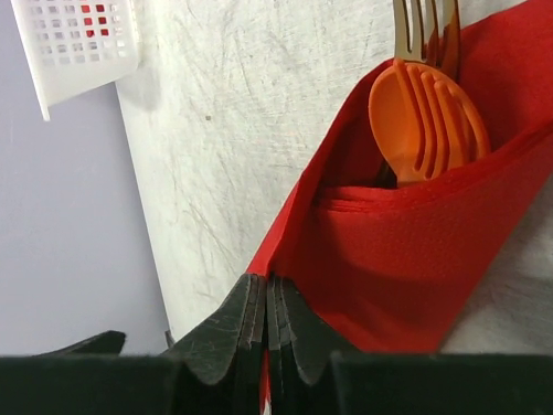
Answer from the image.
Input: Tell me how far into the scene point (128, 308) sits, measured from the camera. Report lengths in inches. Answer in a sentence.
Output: The range from the camera to point (128, 308) is 28.8 in.
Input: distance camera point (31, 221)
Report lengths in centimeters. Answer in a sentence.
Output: Relative to the camera, point (31, 221) sits at a depth of 64.4 cm.
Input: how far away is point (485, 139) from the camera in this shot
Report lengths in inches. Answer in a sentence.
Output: From where the picture was taken, point (485, 139) is about 4.0 in away.
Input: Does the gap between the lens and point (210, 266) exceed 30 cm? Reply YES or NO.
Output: YES
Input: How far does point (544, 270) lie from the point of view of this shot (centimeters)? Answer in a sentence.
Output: From the lens, point (544, 270) is about 11.2 cm away.
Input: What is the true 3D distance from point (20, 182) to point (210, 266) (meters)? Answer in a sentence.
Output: The distance from point (20, 182) to point (210, 266) is 0.398 m.
